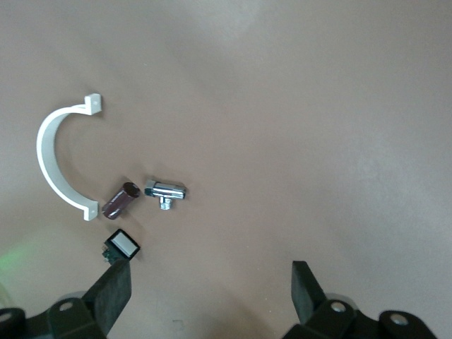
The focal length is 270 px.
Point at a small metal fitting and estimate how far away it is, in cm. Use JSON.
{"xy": [168, 192], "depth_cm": 39.7}
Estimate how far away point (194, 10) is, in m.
0.332
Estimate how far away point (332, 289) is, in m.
0.418
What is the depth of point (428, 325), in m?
0.406
